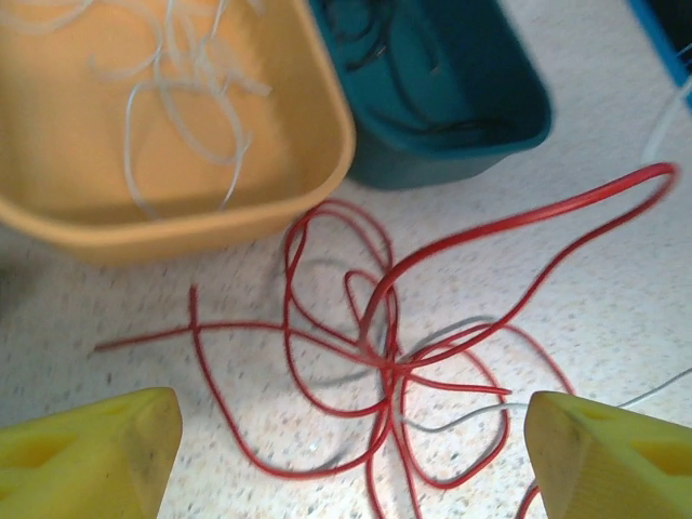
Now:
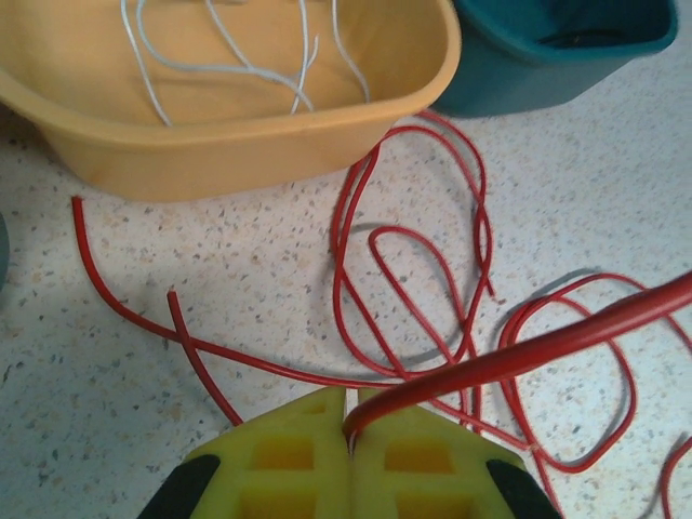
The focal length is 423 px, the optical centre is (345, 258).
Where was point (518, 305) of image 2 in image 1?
[413, 350]
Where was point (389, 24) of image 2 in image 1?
[310, 122]
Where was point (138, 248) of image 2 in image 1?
[93, 300]
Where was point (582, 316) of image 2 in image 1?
[470, 360]
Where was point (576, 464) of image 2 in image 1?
[449, 482]
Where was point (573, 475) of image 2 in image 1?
[446, 493]
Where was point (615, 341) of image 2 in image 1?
[499, 382]
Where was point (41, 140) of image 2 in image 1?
hidden
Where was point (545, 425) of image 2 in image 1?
[426, 452]
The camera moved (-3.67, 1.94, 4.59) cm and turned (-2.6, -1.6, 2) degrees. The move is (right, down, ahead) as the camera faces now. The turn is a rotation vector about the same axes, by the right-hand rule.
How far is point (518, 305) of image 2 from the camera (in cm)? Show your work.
Same point in image 1: (413, 350)
Lens distortion: small
Corrected for the turn = (413, 350) rotated by (2.6, 1.6, -2) degrees = (427, 328)
Shift in x = 427 - 518 = -91 px
Pixels from centre = 427 - 345 = 82 px
Depth = (focal length * move right - pixels from centre * move ahead) / shift = (423 * (-3.67) - 82 * 4.59) / (-91) = (-1552.41 - 376.38) / (-91) = -1928.79 / (-91) = 21.2 cm
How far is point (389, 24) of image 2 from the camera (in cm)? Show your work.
Same point in image 1: (310, 122)
Lens distortion: small
Corrected for the turn = (310, 122) rotated by (2.6, 1.6, -2) degrees = (316, 102)
Shift in y = 102 - 24 = 78 px
Pixels from centre = 102 - 258 = -156 px
Depth = (focal length * move down - pixels from centre * move ahead) / shift = (423 * 1.94 - (-156) * 4.59) / 78 = (820.62 - (-716.04)) / 78 = 1536.66 / 78 = 19.7 cm
